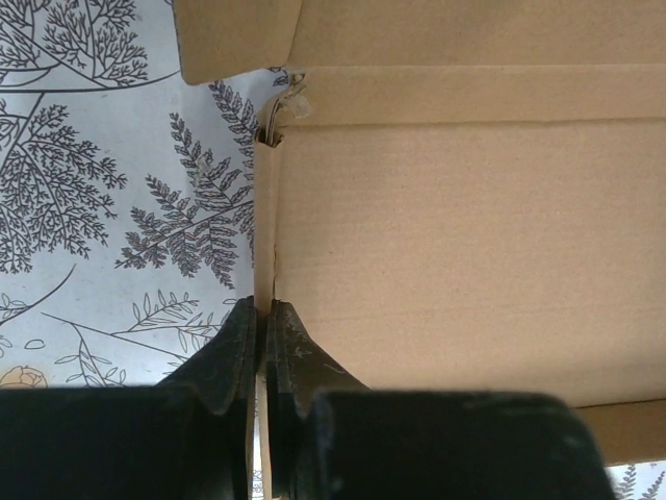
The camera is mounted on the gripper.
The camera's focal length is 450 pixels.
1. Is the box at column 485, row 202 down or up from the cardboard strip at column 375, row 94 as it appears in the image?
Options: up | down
down
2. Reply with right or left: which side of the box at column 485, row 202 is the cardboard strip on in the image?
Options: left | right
left
